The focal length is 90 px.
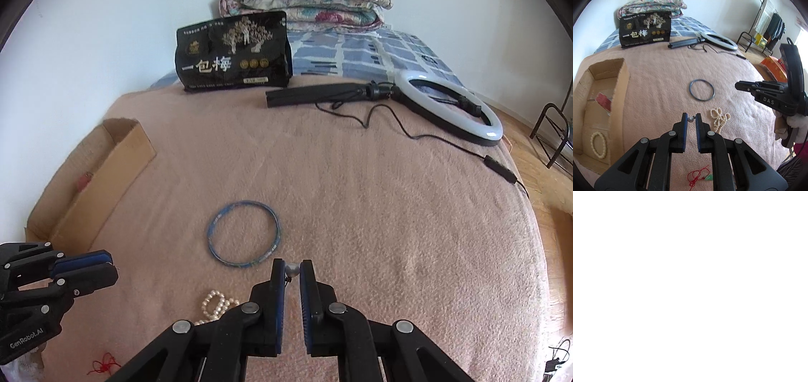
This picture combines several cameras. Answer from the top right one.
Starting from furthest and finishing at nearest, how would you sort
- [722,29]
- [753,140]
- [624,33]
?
1. [722,29]
2. [624,33]
3. [753,140]

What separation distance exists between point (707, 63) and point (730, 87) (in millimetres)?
124

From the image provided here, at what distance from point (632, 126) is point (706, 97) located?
7.50 inches

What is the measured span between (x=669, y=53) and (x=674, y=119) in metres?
0.24

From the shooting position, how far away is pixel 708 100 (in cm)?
22.5

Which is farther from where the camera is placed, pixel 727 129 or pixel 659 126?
pixel 727 129

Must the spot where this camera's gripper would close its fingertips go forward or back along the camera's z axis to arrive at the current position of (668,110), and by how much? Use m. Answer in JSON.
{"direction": "forward", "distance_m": 0.058}

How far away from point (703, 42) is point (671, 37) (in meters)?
0.17

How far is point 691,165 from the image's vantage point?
13.1cm

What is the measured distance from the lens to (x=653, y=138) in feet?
0.49

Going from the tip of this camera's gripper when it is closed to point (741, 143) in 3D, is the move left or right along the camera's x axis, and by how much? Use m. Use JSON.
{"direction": "right", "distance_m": 0.042}

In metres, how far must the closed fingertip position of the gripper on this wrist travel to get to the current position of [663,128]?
0.07

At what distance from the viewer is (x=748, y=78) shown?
1.075 ft

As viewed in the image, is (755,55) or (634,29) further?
(755,55)

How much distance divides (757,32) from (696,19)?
1437mm

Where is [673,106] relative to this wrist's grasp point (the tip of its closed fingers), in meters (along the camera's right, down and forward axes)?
(-0.039, -0.005, 0.067)

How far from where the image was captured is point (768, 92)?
108 mm

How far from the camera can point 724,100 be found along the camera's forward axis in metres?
0.23

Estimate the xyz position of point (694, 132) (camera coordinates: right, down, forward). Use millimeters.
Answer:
(8, 82, 173)

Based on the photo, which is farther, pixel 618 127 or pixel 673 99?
pixel 673 99

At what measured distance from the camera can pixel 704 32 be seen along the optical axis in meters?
0.51

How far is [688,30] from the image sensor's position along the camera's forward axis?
567 millimetres

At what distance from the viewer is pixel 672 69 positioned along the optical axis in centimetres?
26.4

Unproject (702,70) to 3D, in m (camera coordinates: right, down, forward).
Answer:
(0.039, -0.073, 0.289)

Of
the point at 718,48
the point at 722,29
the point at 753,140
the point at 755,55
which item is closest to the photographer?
the point at 753,140

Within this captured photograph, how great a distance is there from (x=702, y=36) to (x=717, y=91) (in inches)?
15.81

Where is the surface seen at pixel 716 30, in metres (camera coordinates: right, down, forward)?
(0.520, -1.263, 1.464)
